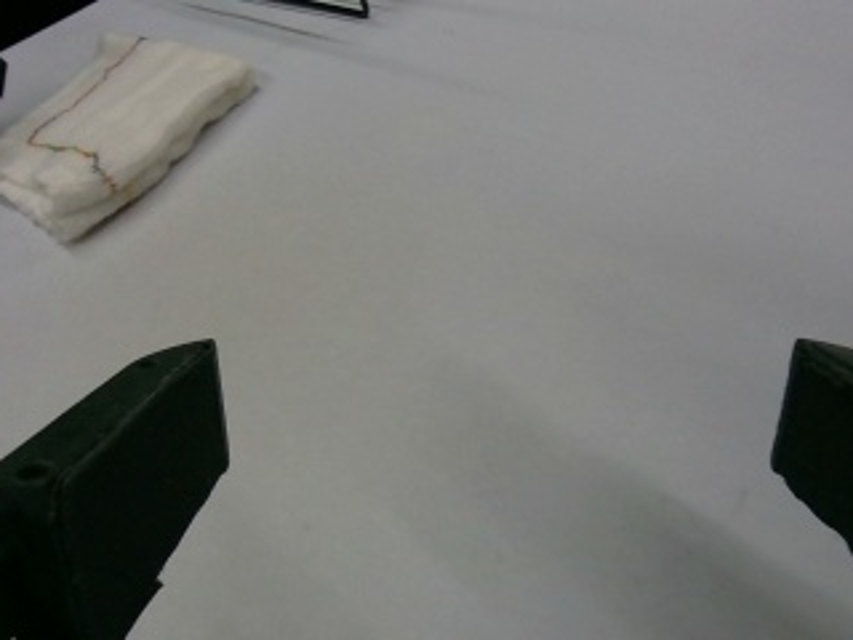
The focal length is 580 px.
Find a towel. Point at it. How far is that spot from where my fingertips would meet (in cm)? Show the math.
Where the fingertips would meet: pixel (489, 353), depth ≈ 11.2 cm
Towel: pixel (107, 126), depth ≈ 30.5 cm
Forward = object depth - fingertip depth = 30.5 - 11.2 = 19.3 cm
Right of the fingertips ≈ -18.7 cm
Down from the fingertips ≈ -10.9 cm
Straight-line distance = √(forward² + right² + down²) = √(19.3² + (-18.7)² + (-10.9)²) = 29.0 cm
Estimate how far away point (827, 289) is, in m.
0.162
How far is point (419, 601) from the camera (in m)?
0.136
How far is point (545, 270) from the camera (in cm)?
19.2
